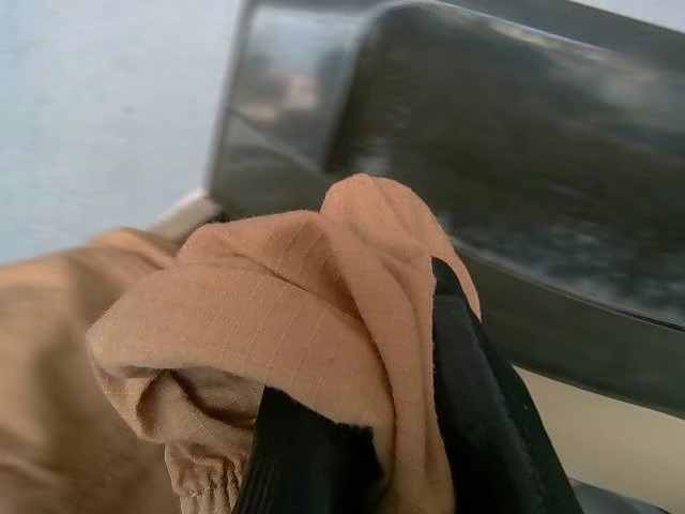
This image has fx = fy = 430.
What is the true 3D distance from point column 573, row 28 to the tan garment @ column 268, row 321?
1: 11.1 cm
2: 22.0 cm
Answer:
2
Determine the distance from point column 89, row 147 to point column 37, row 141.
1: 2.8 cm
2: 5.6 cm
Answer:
2
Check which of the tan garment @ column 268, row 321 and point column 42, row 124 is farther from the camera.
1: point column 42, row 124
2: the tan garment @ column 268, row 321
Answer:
1
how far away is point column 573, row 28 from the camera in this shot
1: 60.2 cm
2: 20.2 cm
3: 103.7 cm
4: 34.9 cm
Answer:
2
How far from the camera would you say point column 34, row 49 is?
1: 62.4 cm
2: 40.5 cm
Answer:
2
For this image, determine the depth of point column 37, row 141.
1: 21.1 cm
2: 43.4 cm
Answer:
2
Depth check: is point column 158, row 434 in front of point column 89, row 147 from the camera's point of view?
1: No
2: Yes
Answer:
2
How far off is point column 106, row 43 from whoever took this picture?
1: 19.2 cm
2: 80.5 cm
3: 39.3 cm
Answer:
3
